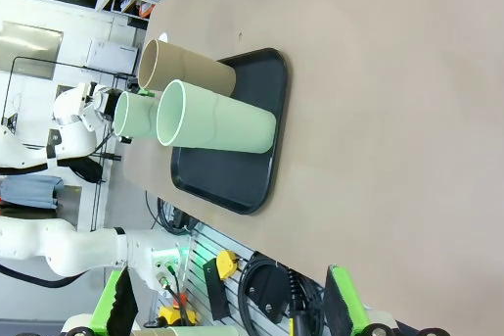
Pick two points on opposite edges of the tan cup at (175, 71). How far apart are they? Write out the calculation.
Actual size ~ 17.1 cm
Endpoints: (140, 61), (233, 88)
Size in pixels = sqrt((233 - 140)**2 + (88 - 61)**2) = 97 px
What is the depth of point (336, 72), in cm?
42.8
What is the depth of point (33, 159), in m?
0.886
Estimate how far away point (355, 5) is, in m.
0.404
